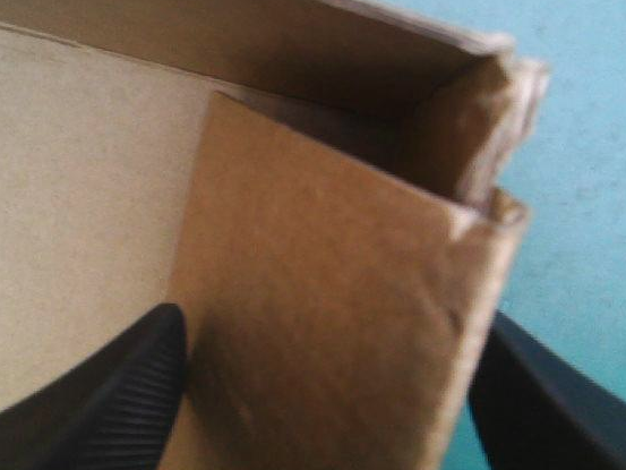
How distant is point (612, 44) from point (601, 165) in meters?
0.033

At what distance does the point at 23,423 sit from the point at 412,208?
0.058 metres

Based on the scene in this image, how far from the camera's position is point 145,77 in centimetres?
16.0

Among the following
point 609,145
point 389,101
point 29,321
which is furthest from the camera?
point 29,321

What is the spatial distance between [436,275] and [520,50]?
0.354 ft

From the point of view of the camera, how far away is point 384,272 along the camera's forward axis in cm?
7.3

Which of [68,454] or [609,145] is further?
[609,145]

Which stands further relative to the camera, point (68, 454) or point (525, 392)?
point (525, 392)

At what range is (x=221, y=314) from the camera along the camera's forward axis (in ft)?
0.404

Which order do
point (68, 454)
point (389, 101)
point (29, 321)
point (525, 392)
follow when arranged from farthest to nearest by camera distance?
1. point (29, 321)
2. point (389, 101)
3. point (525, 392)
4. point (68, 454)

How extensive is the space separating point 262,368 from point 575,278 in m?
0.106

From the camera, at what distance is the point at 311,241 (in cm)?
9.0

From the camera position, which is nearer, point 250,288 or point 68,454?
point 68,454

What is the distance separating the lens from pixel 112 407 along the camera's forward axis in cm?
8.7

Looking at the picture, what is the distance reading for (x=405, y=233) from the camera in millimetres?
70

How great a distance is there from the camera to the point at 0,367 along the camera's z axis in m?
0.188

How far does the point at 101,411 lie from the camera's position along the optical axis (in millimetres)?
83

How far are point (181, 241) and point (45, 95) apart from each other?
58 mm

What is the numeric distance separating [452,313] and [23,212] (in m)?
0.152

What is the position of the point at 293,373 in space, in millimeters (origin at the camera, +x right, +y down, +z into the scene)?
(-3, 22, 91)

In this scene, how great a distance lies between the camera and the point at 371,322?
0.245 feet

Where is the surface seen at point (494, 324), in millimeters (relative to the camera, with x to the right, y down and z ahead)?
(35, 17, 111)

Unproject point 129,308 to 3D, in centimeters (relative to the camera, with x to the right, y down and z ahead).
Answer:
(-5.8, 2.3, 17.9)
